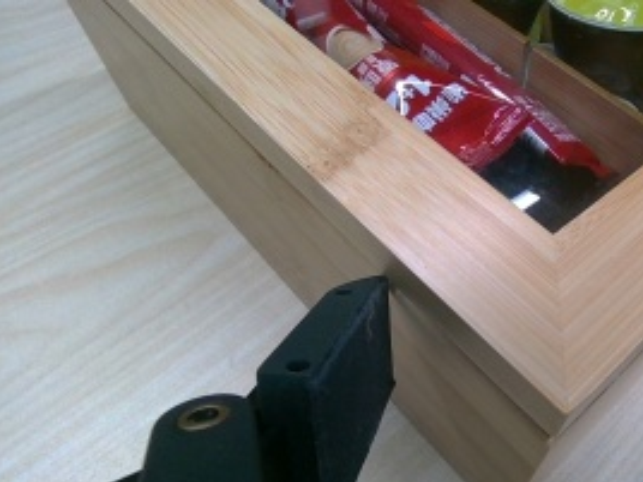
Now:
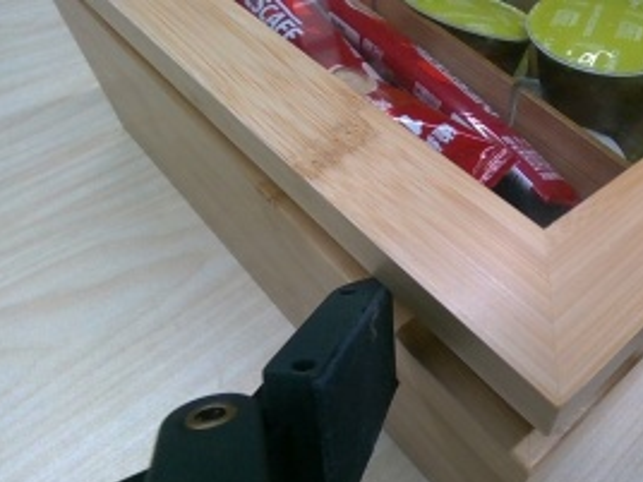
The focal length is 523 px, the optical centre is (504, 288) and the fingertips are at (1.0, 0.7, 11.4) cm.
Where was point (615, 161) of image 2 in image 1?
[637, 121]
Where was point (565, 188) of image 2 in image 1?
[582, 150]
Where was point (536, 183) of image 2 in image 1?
[551, 144]
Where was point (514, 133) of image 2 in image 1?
[528, 94]
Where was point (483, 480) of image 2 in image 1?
[503, 459]
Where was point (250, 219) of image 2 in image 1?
[258, 195]
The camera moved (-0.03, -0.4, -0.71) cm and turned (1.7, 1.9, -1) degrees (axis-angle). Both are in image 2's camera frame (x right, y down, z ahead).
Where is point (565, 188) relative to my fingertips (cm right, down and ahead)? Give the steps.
In image 1: (582, 150)
Lens distortion: small
With the camera's turn undone = (582, 150) rotated by (-1.7, -1.9, 1) degrees = (566, 168)
Shift in y = 168 - 188 = -20 px
Pixels from centre = 168 - 288 = -120 px
Depth = (focal length * move down - pixels from centre * move ahead) / shift = (523 * (-0.4) - (-120) * (-0.71)) / (-20) = (-209.2 - 85.2) / (-20) = -294.4 / (-20) = 14.7 cm
Right of the camera = (x - centre x) * depth / focal length = (565 - 504) * 14.7 / 523 = 1.7 cm
Down from the camera = (y - centre y) * depth / focal length = (188 - 288) * 14.7 / 523 = -2.8 cm
From the fingertips = (right, down, depth) - fingertips = (1.7, -2.8, 14.7) - (1.0, 0.7, 11.4) = (0.7, -3.5, 3.3) cm
Is that point where the fingertips would close? no
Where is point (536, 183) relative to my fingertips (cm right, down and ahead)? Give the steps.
In image 1: (551, 144)
Lens distortion: small
With the camera's turn undone = (551, 144) rotated by (-1.7, -1.9, 1) degrees = (536, 162)
Shift in y = 162 - 183 = -21 px
Pixels from centre = 162 - 288 = -126 px
Depth = (focal length * move down - pixels from centre * move ahead) / shift = (523 * (-0.4) - (-126) * (-0.71)) / (-21) = (-209.2 - 89.46) / (-21) = -298.66 / (-21) = 14.2 cm
Right of the camera = (x - centre x) * depth / focal length = (536 - 504) * 14.2 / 523 = 0.9 cm
Down from the camera = (y - centre y) * depth / focal length = (183 - 288) * 14.2 / 523 = -2.9 cm
From the fingertips = (right, down, depth) - fingertips = (0.9, -2.9, 14.2) - (1.0, 0.7, 11.4) = (-0.1, -3.6, 2.8) cm
Is that point where the fingertips would close? no
